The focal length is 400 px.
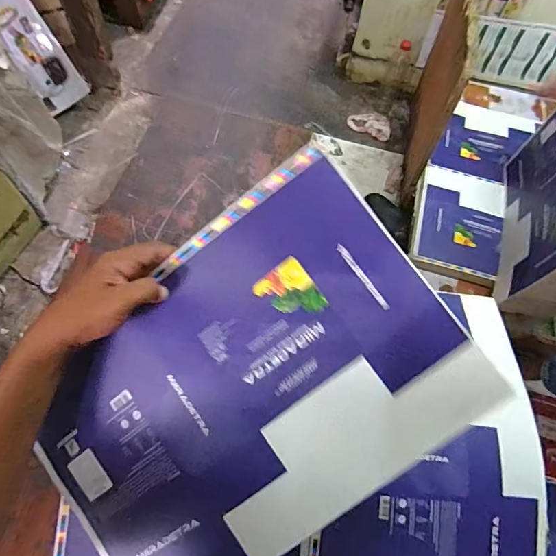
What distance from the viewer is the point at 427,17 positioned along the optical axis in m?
1.191

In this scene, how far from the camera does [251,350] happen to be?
389 millimetres

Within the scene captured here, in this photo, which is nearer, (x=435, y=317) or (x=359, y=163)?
(x=435, y=317)

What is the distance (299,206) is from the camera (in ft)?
1.253

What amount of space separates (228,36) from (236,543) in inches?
63.27

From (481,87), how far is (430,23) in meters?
0.243

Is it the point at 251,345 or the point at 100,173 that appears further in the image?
the point at 100,173

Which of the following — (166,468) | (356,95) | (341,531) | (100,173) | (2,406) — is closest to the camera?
(2,406)

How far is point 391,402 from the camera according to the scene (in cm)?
36.7

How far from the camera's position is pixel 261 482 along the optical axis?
375 millimetres

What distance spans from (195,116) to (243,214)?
3.403 feet

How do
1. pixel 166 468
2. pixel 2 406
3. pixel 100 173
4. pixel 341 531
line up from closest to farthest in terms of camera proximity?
pixel 2 406 < pixel 166 468 < pixel 341 531 < pixel 100 173

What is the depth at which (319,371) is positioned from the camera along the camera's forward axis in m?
0.380

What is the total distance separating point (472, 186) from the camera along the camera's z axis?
1.040m

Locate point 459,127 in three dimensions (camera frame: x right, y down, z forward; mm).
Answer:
(522, -432, 1171)

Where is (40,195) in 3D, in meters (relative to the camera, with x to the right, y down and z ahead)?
(-0.650, -0.223, 1.082)

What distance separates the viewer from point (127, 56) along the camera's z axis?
1417 millimetres

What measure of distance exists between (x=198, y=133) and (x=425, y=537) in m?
1.171

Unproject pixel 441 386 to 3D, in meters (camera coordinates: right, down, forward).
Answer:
(0.147, 0.098, 0.360)

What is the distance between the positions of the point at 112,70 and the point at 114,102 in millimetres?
92

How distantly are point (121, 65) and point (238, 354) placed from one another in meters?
1.368

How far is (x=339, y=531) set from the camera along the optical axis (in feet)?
1.492

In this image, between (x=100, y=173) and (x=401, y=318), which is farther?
(x=100, y=173)
